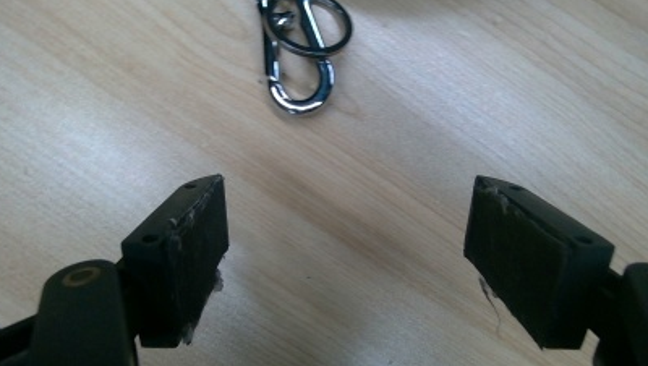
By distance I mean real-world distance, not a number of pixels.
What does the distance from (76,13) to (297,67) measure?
0.079m

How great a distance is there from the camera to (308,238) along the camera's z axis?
0.127 m

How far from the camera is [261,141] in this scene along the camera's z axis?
0.125 meters

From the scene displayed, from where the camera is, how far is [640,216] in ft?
0.437

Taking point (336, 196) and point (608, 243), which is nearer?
point (608, 243)

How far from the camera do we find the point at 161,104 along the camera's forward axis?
0.404 ft

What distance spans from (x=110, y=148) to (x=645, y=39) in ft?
0.650

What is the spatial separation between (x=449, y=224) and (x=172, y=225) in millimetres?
98

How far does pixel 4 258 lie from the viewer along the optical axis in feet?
0.400

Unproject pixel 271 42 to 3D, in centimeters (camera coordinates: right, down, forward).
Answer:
(-1.8, -4.9, 12.2)

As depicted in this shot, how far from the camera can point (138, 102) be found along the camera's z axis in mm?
123

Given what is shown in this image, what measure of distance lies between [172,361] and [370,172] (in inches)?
3.90

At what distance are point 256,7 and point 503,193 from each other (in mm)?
101

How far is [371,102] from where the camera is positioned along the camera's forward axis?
0.417 feet

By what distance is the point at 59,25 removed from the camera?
121 mm

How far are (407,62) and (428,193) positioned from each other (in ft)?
0.158

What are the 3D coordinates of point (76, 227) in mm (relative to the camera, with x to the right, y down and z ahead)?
(-88, 16, 123)

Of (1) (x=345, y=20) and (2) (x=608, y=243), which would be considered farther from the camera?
(1) (x=345, y=20)

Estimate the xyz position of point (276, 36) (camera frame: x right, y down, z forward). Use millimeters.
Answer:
(-16, -49, 118)

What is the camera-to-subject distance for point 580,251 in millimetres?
63
